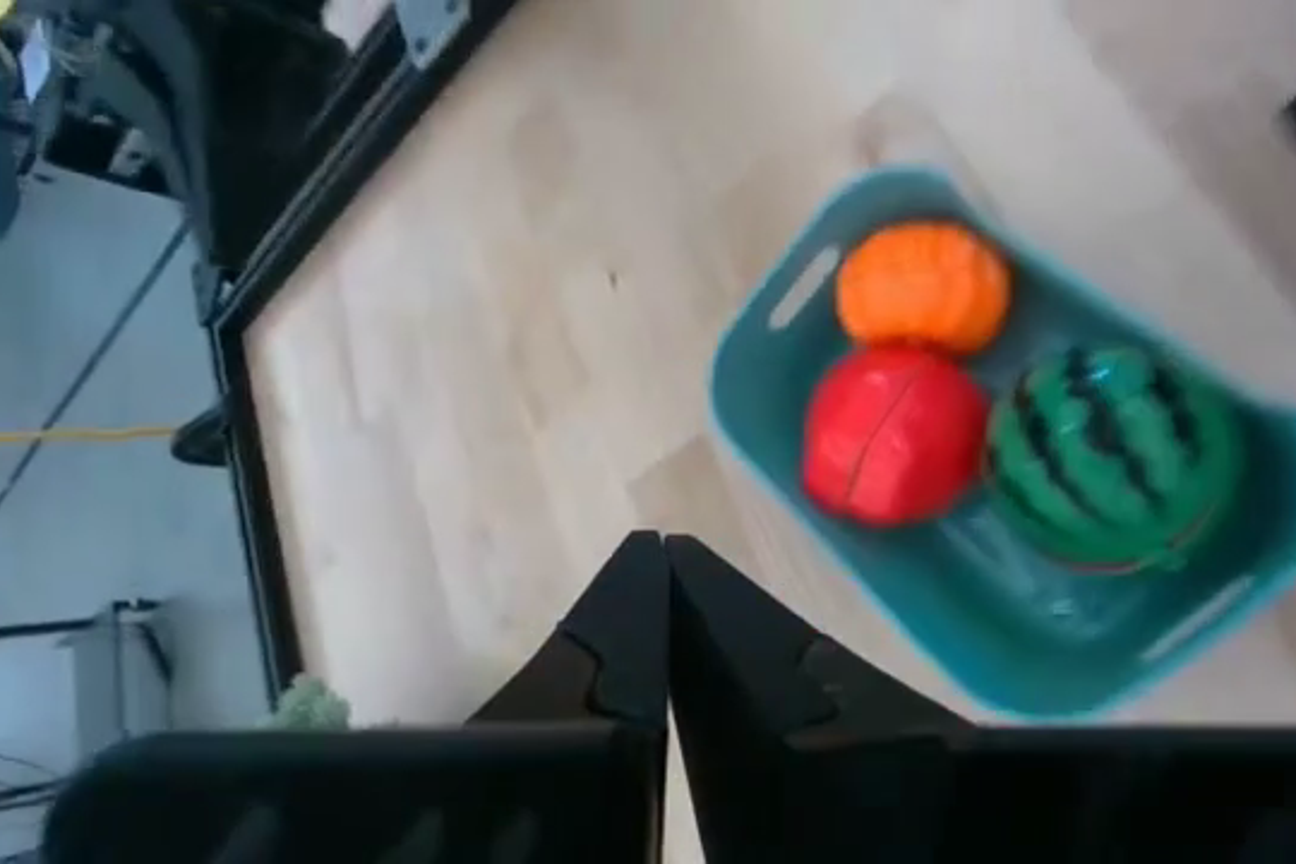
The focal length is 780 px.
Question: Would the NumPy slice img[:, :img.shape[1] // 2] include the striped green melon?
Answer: no

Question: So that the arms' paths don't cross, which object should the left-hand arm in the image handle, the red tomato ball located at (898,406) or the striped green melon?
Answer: the red tomato ball

